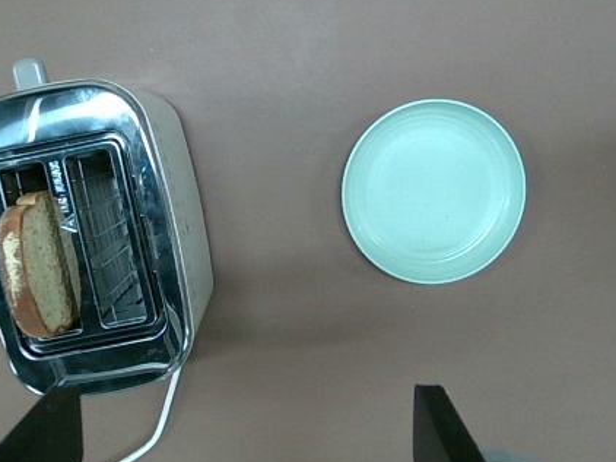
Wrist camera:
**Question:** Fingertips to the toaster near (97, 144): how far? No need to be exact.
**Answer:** Distance is 31 centimeters.

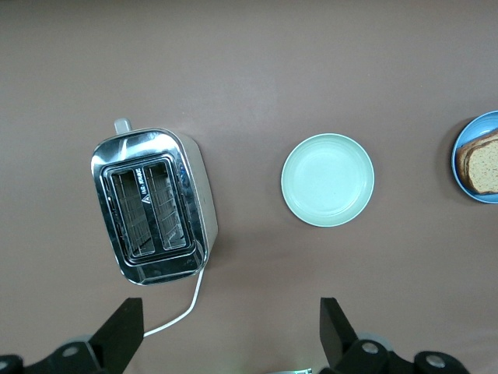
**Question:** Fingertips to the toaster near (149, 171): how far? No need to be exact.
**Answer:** Distance is 37 centimeters.

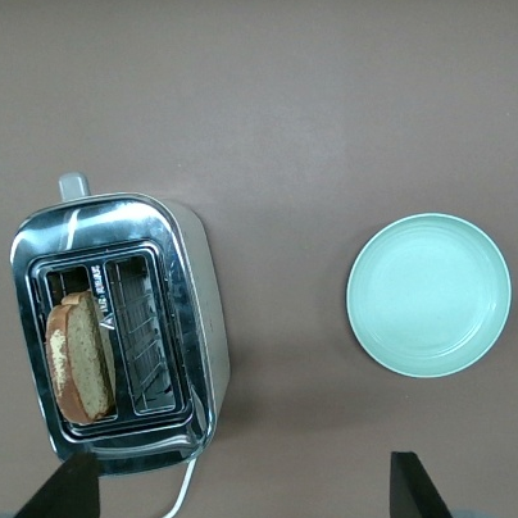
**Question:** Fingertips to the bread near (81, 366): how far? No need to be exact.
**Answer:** Distance is 28 centimeters.

